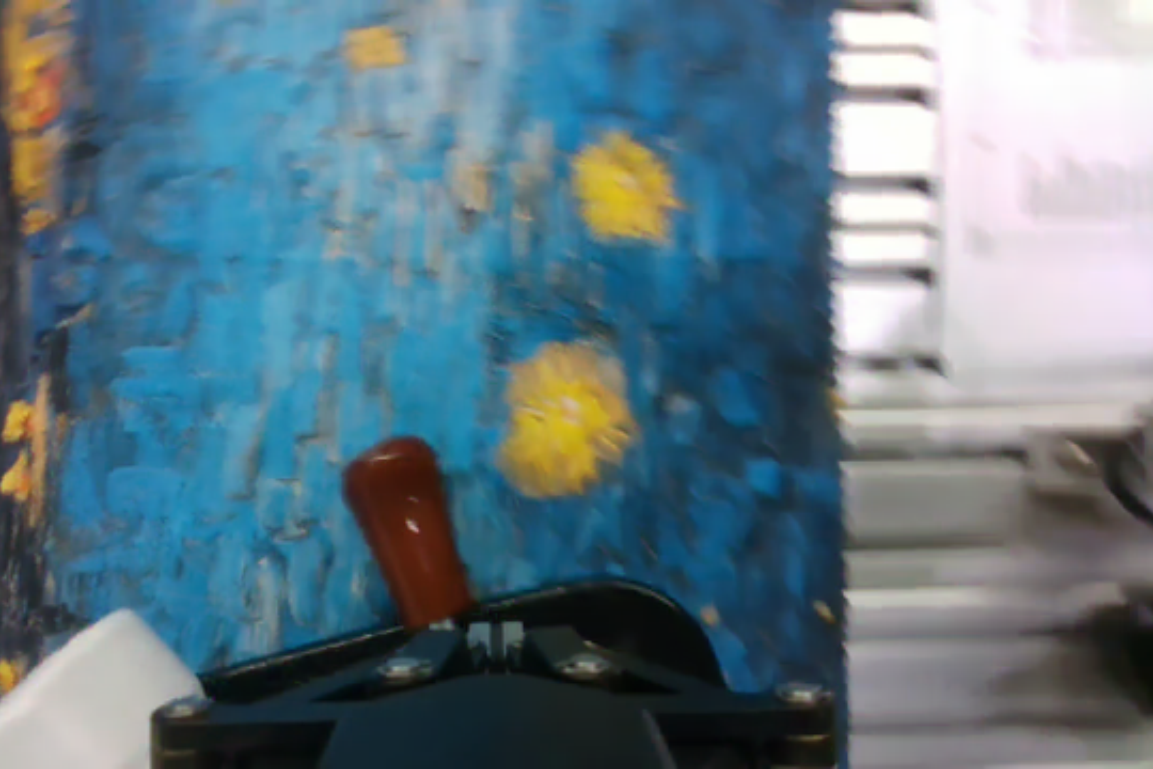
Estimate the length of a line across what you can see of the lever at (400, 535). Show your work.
Actual size ≈ 3.3 cm
Endpoints: (371, 546), (449, 518)
Size in the image = sqrt((449 - 371)^2 + (546 - 518)^2) = 83 px
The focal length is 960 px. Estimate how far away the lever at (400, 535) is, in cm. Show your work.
Depth = focal length * actual size / size in the image = 960 * 3.3 / 83 = 38.2 cm
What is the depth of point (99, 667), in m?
0.326
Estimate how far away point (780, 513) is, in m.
0.424
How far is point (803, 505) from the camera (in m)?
0.424
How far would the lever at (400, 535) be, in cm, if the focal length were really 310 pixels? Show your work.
Depth = focal length * actual size / size in the image = 310 * 3.3 / 83 = 12.3 cm
